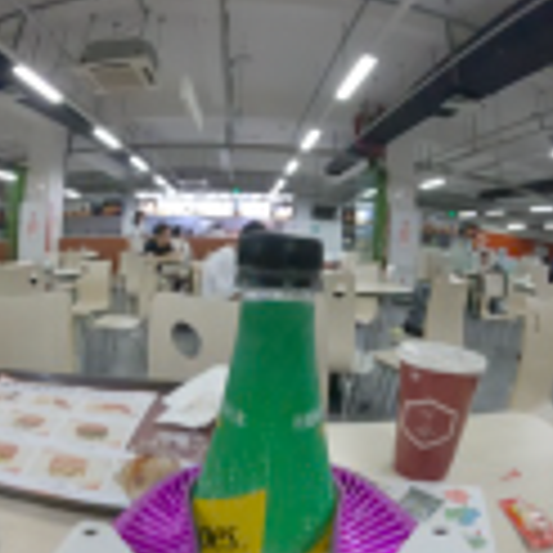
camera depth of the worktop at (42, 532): 0.21 m
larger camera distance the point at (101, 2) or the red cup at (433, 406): the point at (101, 2)
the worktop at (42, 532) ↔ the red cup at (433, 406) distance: 0.34 m
